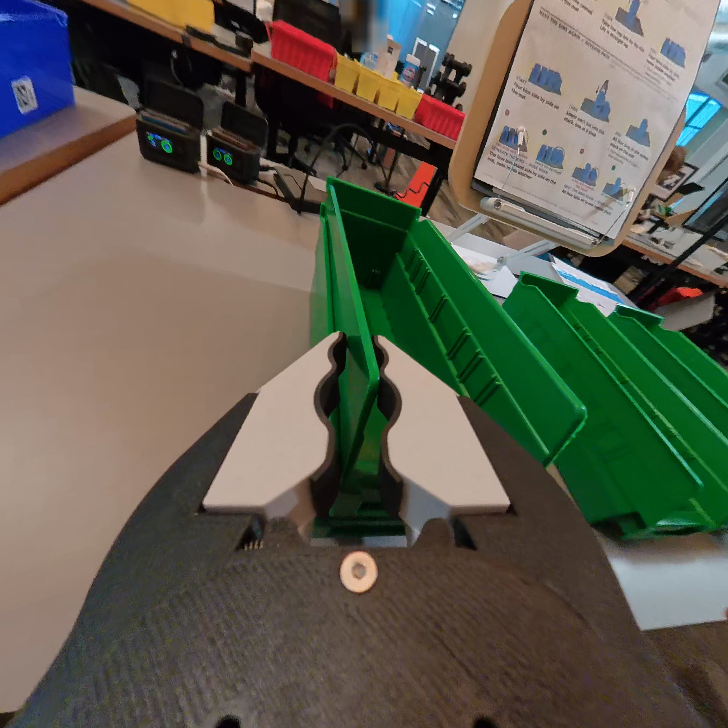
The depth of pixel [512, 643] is 4.3cm.
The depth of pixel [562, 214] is 46.5cm.
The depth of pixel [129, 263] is 30.9cm.
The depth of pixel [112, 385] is 22.4cm.
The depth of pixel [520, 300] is 39.6cm.
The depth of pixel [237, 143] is 48.3cm.
